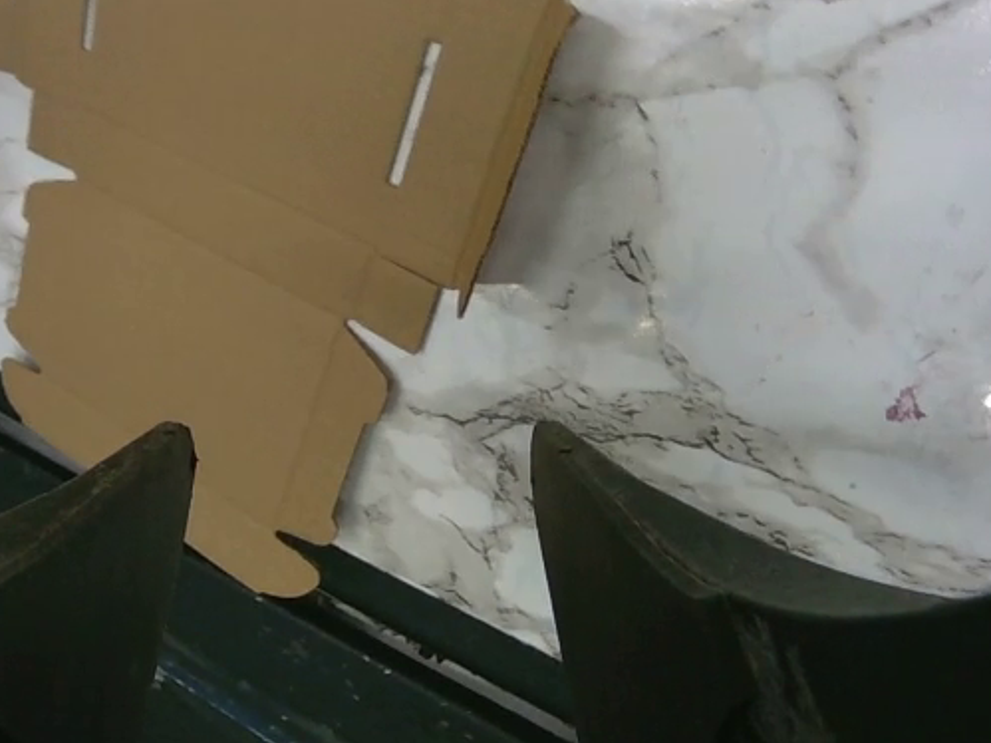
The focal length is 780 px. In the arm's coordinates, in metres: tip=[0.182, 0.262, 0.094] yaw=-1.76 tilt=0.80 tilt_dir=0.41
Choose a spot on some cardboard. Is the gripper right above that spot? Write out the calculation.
Cardboard: at (233, 30)
Going straight down, the gripper lands at: (513, 350)
Error right in the picture ≈ -0.090 m
Error up in the picture ≈ 0.090 m
Picture right, in the arm's axes = (cos(yaw), sin(yaw)) = (cos(-1.76), sin(-1.76)) = (-0.188, -0.982)
Picture up, in the arm's axes = (-sin(yaw), cos(yaw)) = (0.982, -0.188)
Move = error right × picture right + error up × picture up = -0.090 × (-0.188, -0.982) + 0.090 × (0.982, -0.188) = (0.105, 0.071) m
Goal = tip + move = (0.182, 0.262) + (0.105, 0.071) = (0.287, 0.333) m
Distance to move = √(0.105² + 0.071²) = 0.127 m
Lined up (within 0.02 m)? 0.127 ≥ 0.02, so no
